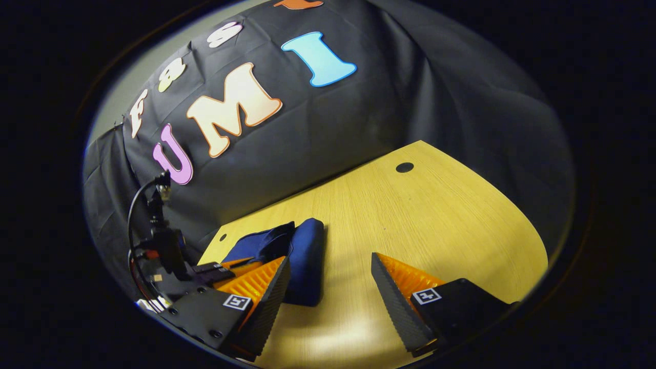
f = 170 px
Q1. Pixel column 292, row 171: how much farther than pixel column 314, row 81?
(A) 85mm
(B) 396mm
(C) 184mm
A1. (C) 184mm

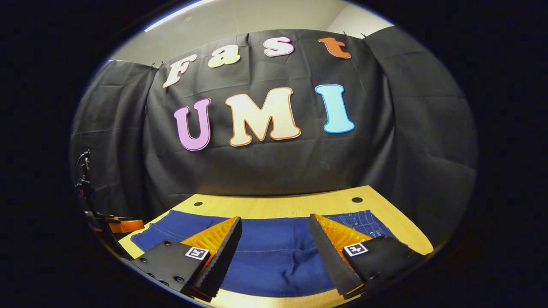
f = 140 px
Q2. Pixel column 244, row 117: how much farther than pixel column 191, row 235?
(A) 587mm
(B) 1980mm
(C) 1079mm
(D) 320mm
A2. (D) 320mm

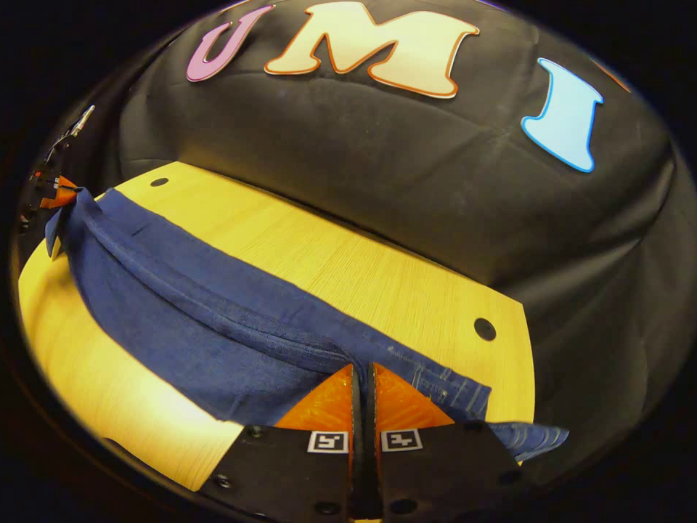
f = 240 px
Q3. Pixel column 414, row 128: how much farther than pixel column 287, row 330?
(A) 42mm
(B) 80mm
A3. (B) 80mm

